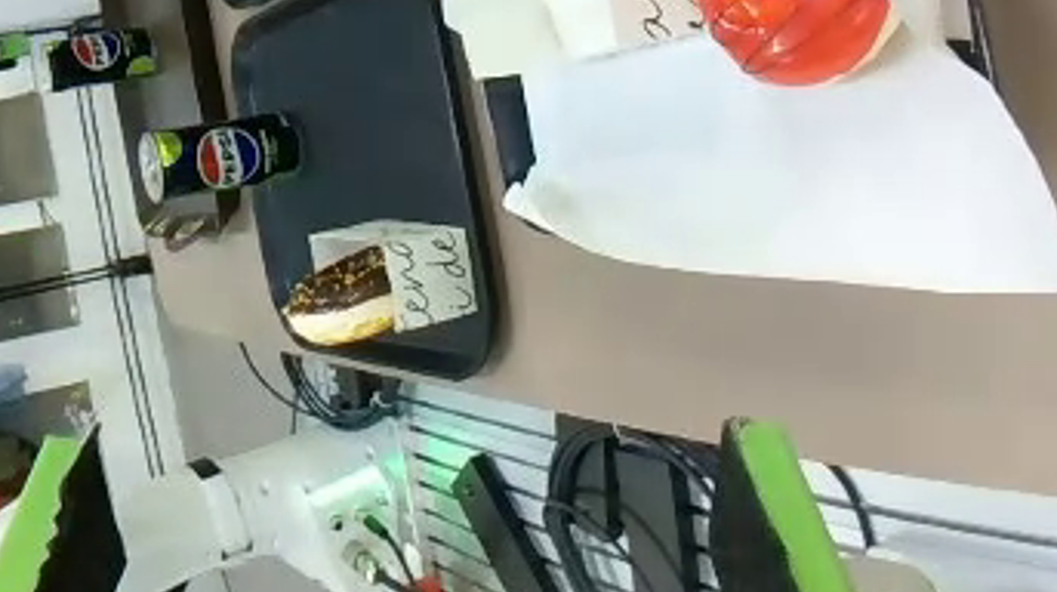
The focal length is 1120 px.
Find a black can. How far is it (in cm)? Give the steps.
Location: (109, 57)
Edge pixels: (50, 65), (151, 49)
Size in pixels = √((151 - 50)² + (65 - 49)²) = 102 px
True size ≈ 10.5 cm
Distance from the camera = focal length × true size / size in pixels = 1120 × 10.5 / 102 = 115.3 cm
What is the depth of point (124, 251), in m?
3.55
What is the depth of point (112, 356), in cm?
350.0
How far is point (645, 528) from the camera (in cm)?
76.4
